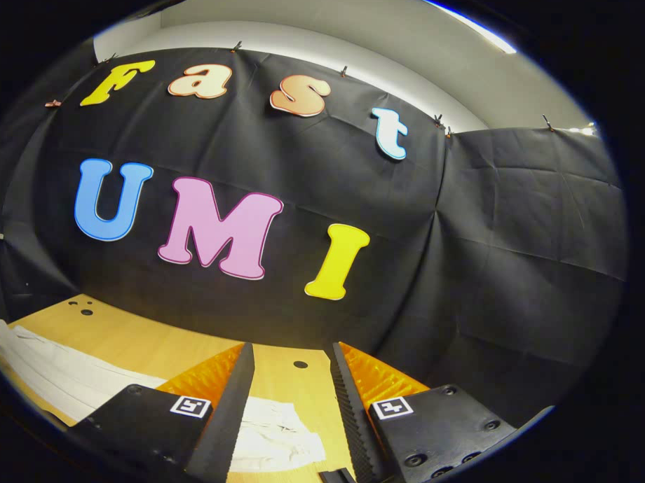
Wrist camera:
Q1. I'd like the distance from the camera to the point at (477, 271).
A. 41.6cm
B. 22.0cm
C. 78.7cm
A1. C

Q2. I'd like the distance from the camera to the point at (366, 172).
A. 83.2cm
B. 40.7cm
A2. A

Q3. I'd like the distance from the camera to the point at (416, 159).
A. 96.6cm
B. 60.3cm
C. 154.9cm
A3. A

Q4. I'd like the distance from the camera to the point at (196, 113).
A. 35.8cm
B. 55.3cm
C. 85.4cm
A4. B

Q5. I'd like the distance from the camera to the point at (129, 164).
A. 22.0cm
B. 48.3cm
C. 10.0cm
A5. B

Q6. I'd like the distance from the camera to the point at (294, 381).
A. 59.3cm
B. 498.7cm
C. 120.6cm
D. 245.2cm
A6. A

